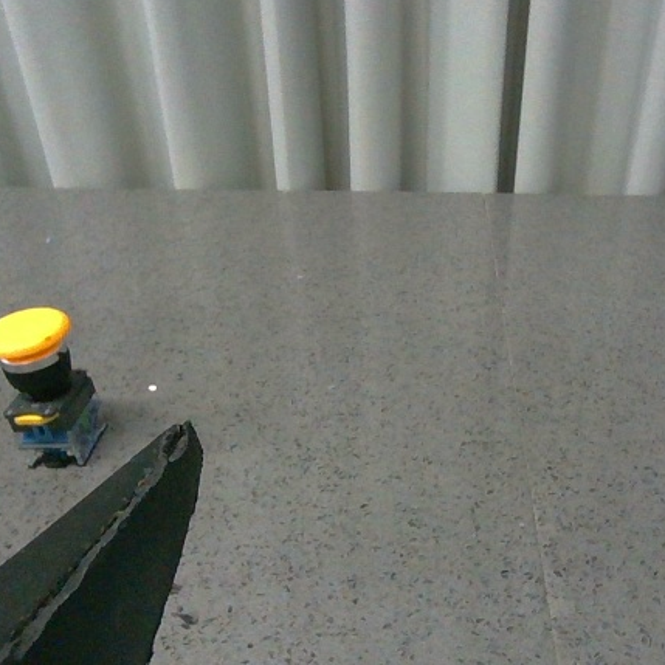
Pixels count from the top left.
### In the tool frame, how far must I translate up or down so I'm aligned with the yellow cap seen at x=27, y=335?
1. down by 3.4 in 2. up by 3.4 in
1

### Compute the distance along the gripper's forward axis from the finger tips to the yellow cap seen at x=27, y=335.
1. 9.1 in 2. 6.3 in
2

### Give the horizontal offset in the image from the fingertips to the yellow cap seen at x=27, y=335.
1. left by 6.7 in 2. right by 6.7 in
1

